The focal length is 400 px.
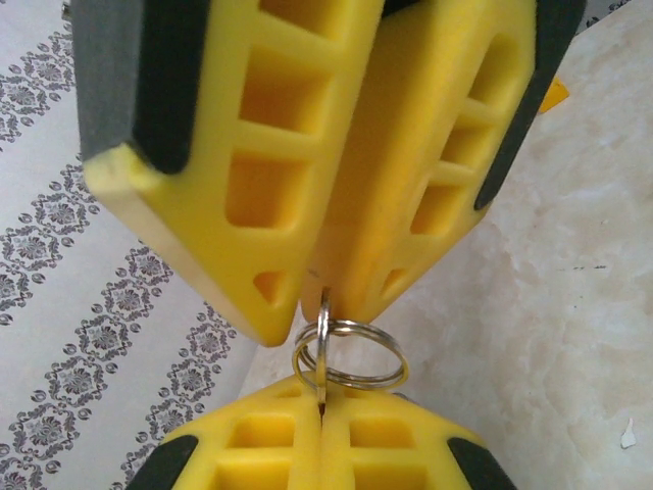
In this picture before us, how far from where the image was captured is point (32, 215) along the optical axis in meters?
0.52

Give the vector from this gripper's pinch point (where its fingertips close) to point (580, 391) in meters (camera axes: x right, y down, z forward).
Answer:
(0.159, 0.054, 0.150)

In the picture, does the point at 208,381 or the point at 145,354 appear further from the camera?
the point at 208,381

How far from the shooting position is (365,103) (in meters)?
0.07

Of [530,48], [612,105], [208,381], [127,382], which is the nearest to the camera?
[530,48]

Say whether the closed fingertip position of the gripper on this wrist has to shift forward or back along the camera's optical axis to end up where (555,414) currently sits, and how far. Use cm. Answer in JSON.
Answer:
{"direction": "forward", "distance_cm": 15.3}

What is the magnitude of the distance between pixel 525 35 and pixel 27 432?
583 millimetres

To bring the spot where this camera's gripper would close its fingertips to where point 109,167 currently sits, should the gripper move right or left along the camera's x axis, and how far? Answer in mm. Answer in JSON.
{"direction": "left", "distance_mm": 23}

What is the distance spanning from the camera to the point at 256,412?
0.07m

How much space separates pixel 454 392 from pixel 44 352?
47.2cm

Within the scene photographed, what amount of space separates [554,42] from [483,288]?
1.029ft

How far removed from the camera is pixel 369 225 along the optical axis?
69 mm

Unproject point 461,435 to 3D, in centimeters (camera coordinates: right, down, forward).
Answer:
(2.3, 3.0, 6.5)

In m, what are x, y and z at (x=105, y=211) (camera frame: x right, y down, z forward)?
(-0.311, -0.053, 0.579)

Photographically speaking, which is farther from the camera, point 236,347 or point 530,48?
point 236,347

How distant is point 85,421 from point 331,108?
570 mm

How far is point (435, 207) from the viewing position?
7.3cm

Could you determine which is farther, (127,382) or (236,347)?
(236,347)

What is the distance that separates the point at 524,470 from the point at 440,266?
20.3 centimetres

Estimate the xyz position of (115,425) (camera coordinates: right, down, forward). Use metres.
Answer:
(-0.258, 0.223, 0.502)

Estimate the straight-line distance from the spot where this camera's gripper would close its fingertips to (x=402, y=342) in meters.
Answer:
0.31

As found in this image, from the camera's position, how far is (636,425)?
0.21 metres

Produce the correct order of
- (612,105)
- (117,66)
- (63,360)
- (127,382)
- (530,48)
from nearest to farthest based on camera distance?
(117,66)
(530,48)
(612,105)
(63,360)
(127,382)

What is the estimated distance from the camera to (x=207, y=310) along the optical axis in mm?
626

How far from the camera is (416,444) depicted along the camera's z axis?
63 millimetres

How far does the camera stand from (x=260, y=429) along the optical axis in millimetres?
73
